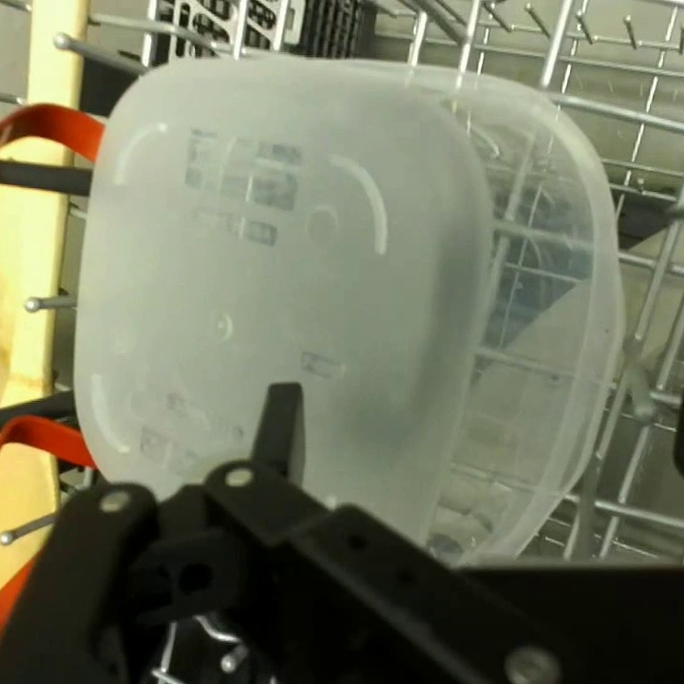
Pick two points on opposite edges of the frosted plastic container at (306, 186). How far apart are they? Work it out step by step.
True size ~ 16.3 cm
Opposite edges: (84, 242), (616, 348)
Size in pixels = sqrt((616 - 84)**2 + (348 - 242)**2) = 542 px
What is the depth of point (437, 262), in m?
0.158
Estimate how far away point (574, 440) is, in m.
0.210
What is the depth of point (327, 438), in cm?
17.7
